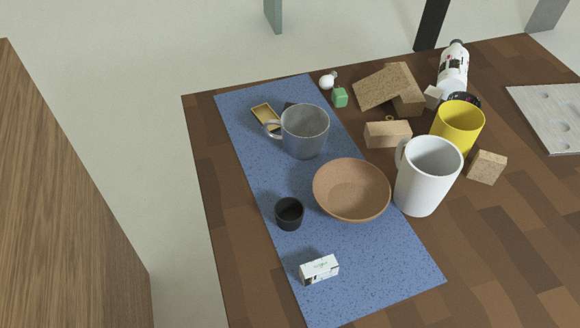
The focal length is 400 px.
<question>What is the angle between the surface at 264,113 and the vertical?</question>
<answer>90 deg</answer>
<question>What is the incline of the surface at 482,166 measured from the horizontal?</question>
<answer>90 deg</answer>
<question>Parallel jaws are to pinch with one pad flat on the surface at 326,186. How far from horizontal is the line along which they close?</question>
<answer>52 deg</answer>
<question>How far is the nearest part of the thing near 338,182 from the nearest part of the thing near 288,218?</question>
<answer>2.2 centimeters</answer>
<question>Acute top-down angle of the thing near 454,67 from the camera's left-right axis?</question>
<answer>71 deg</answer>
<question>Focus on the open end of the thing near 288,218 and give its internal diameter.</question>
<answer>4.5 centimeters</answer>
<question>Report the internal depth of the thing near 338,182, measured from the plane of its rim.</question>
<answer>3.5 centimeters</answer>
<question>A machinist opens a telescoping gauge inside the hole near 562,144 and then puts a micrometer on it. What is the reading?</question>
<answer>2.5 centimeters</answer>
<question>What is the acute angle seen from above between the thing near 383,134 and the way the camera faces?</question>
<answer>83 deg</answer>
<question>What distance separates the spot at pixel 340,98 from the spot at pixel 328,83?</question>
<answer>5.8 centimeters</answer>
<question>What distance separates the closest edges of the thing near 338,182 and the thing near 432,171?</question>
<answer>1.0 centimeters</answer>
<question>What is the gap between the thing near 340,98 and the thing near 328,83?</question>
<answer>0.9 centimeters</answer>
